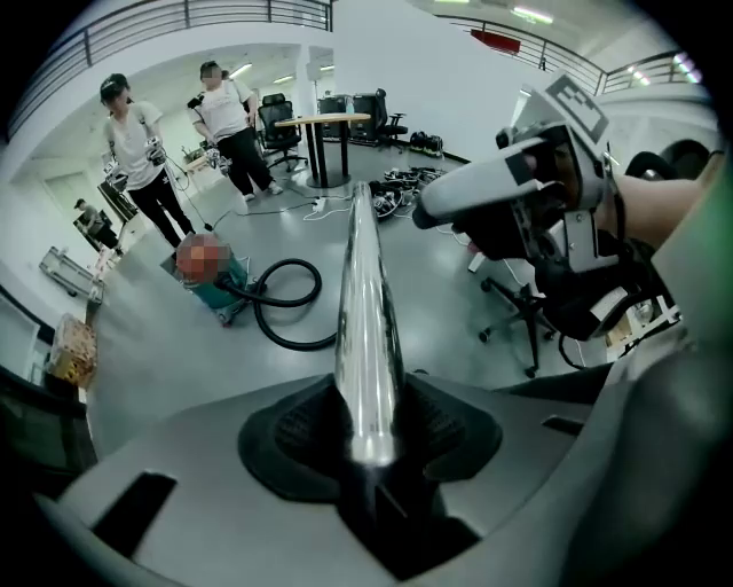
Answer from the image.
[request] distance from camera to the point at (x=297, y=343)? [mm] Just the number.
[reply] 844
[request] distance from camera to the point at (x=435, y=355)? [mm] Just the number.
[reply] 853
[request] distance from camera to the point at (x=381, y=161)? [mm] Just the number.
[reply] 2470
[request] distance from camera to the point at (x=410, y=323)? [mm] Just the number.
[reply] 953
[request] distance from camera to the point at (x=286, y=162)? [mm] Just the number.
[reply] 2185
